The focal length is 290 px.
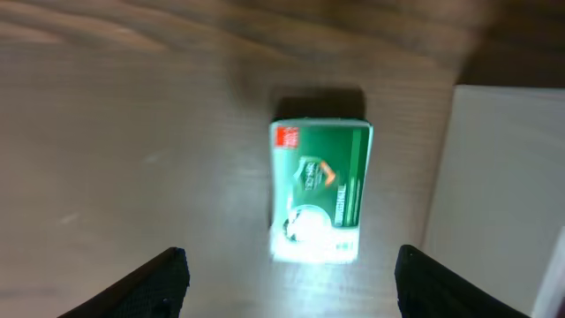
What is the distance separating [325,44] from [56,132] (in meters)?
0.172

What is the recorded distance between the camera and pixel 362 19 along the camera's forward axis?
0.506ft

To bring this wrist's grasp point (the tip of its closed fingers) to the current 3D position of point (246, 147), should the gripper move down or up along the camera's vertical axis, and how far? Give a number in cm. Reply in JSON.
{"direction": "up", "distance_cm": 4.1}

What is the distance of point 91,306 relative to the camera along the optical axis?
58 millimetres

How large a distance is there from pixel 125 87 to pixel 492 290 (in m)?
0.218

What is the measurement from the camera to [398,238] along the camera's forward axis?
0.199 m

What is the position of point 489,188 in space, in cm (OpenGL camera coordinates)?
(10.2, -1.4, -14.1)

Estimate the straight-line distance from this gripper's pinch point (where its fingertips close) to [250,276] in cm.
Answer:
12.9

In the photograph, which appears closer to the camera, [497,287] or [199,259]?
[497,287]

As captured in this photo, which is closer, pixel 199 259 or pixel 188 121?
pixel 188 121

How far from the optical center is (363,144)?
14.9 centimetres

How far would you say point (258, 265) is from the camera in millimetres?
207

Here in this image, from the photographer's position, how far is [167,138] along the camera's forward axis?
17.7cm

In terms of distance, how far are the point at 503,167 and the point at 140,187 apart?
20.6 cm

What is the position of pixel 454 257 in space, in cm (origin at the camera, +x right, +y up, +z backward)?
(9.7, -5.6, -16.3)

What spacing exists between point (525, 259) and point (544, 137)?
0.165 ft

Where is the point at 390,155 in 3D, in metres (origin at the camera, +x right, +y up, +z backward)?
(0.066, 0.003, -0.179)

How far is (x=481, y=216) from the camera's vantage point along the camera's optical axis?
14.5 cm

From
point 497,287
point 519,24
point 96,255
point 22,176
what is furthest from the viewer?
point 96,255

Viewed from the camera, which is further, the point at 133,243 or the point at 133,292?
the point at 133,243

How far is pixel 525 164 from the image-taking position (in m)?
0.122

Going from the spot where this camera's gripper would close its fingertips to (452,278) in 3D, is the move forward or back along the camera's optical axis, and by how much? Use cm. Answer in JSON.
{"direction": "back", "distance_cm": 2.6}

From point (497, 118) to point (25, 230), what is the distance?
0.302 meters

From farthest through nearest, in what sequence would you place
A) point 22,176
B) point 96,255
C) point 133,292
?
point 96,255
point 22,176
point 133,292

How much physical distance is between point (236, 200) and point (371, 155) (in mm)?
92

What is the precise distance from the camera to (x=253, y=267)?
0.208 meters

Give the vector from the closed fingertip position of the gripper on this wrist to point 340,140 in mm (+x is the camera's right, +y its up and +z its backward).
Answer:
(30, 43, -53)
